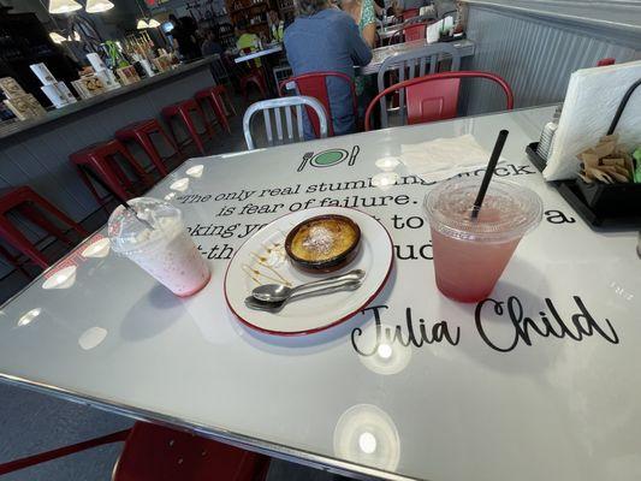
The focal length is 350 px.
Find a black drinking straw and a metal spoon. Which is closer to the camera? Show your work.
Black drinking straw: at (488, 172), depth ≈ 32.0 cm
Metal spoon: at (300, 296), depth ≈ 41.5 cm
Depths: 32.0 < 41.5
Closer to the camera: black drinking straw
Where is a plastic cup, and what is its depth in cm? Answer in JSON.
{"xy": [478, 236], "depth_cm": 32.3}
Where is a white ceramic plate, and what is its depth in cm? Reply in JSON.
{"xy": [285, 271], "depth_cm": 45.9}
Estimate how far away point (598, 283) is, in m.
0.365
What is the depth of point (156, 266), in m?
0.428
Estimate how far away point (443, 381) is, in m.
0.324
